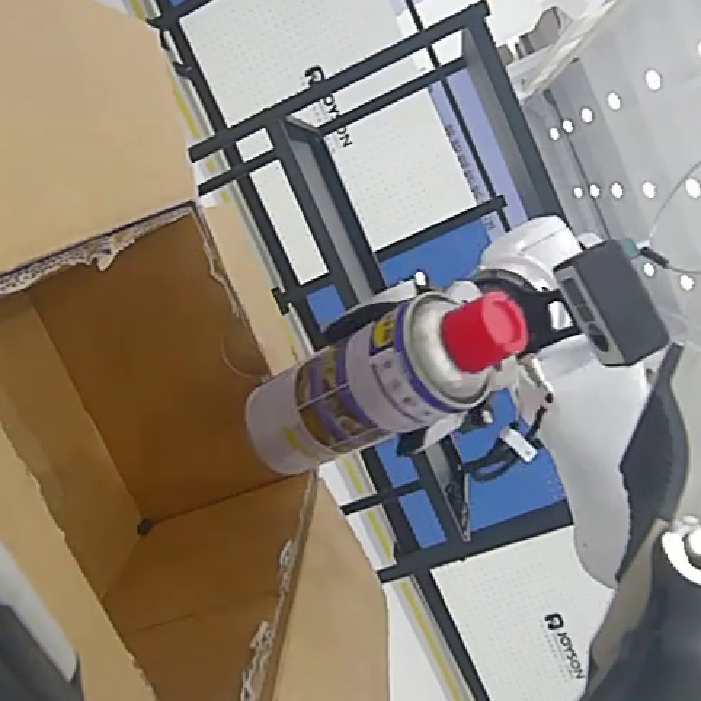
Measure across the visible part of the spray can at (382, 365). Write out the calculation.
Actual span: about 5.9 cm
Edge pixels: (367, 326), (408, 431)
Span in the image = sqrt((408 - 367)^2 + (431 - 326)^2) = 113 px
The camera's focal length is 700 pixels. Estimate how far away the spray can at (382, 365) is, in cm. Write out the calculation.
Distance = focal length * actual span / span in the image = 700 * 5.9 / 113 = 36.5 cm
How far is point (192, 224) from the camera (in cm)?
51.2
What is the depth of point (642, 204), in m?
6.482
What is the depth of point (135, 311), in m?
0.532
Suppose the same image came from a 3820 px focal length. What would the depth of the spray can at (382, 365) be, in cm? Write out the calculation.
Distance = focal length * actual span / span in the image = 3820 * 5.9 / 113 = 199.5 cm
